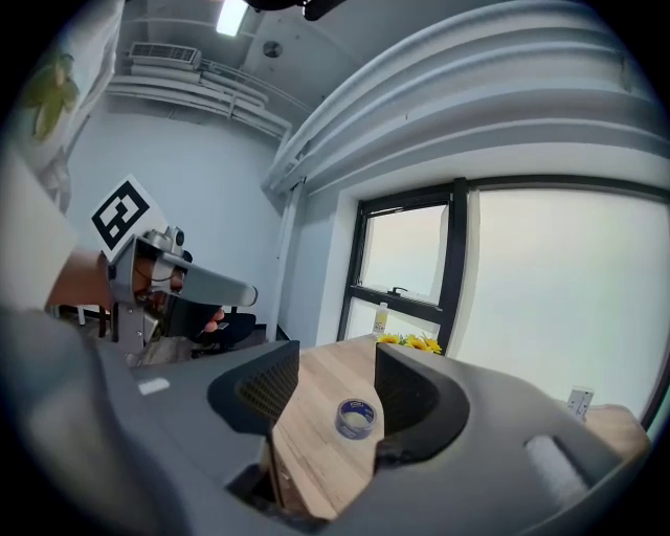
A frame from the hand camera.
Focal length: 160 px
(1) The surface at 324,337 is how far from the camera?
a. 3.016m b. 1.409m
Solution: b
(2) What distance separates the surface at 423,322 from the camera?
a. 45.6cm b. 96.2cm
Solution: b
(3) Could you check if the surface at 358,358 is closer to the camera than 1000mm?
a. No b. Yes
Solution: b
